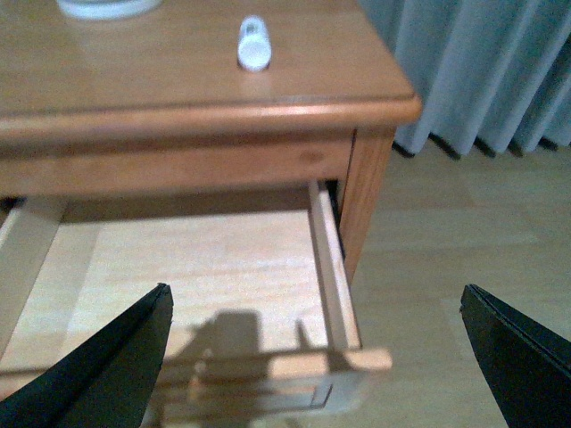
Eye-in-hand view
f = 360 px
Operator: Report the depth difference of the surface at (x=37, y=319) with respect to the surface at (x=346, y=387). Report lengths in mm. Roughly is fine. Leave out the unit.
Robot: 101
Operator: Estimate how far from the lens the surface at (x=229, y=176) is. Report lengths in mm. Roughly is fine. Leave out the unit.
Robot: 348
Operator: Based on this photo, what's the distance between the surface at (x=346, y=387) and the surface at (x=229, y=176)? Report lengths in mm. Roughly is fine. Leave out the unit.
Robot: 214
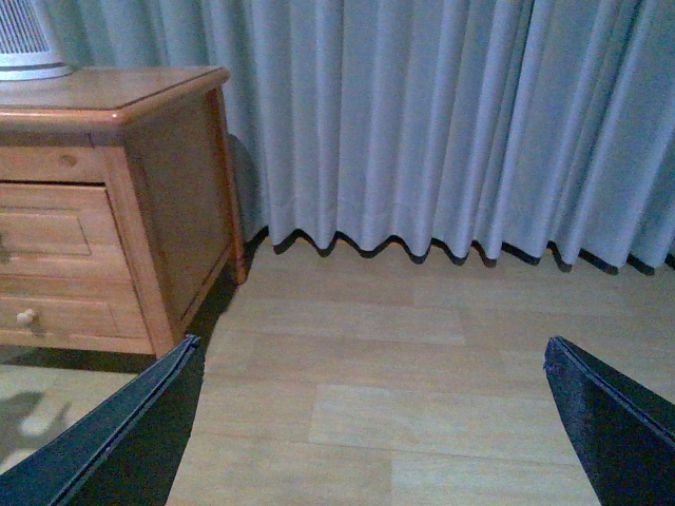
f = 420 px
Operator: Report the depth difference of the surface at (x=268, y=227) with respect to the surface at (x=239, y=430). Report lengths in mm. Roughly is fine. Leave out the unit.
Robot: 446
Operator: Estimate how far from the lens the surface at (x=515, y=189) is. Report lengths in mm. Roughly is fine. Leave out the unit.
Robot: 1070
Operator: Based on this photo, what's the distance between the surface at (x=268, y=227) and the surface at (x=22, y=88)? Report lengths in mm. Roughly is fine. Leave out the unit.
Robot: 617
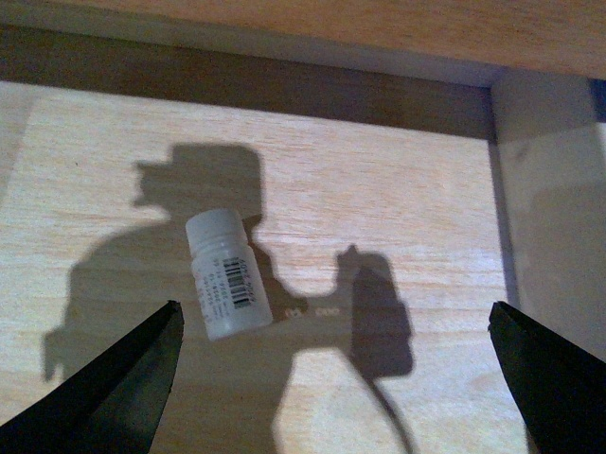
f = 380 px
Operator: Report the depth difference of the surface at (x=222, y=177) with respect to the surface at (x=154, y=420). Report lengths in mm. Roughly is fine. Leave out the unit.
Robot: 128
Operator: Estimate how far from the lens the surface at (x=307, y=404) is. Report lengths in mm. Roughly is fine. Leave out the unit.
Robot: 180
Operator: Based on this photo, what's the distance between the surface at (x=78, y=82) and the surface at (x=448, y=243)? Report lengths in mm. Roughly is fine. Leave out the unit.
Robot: 236
